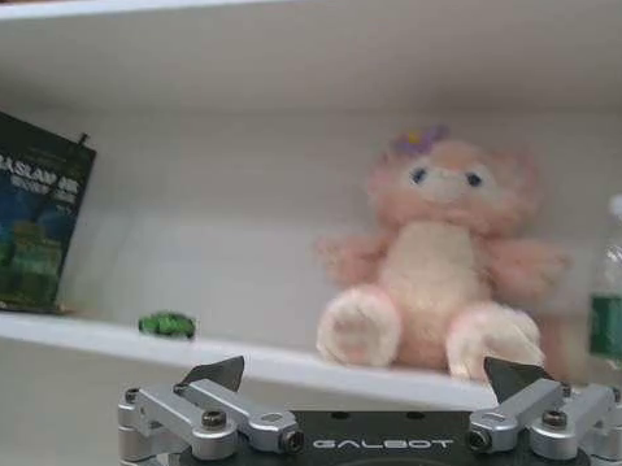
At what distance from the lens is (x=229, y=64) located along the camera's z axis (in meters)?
0.622

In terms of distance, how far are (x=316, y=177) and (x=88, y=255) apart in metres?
0.375

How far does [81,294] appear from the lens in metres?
0.784

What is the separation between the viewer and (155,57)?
24.86 inches

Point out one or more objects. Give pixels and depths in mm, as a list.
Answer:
- green oval gadget (166,323): 508 mm

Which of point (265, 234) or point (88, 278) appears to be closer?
point (265, 234)

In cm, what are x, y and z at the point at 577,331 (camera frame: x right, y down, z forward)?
(28.7, 10.6, 52.8)

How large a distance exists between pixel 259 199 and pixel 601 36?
44.9 cm

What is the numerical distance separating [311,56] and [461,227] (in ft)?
0.835

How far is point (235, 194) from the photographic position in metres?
0.732

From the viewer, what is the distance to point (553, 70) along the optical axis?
532 mm

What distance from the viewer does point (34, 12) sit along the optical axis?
58.5 centimetres

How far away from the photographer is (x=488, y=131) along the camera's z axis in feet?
2.083

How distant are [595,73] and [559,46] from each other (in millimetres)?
70

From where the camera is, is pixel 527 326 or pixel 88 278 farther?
pixel 88 278

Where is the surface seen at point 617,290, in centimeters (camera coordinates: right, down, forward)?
(26.8, 5.0, 42.7)

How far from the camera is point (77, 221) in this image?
81.2cm
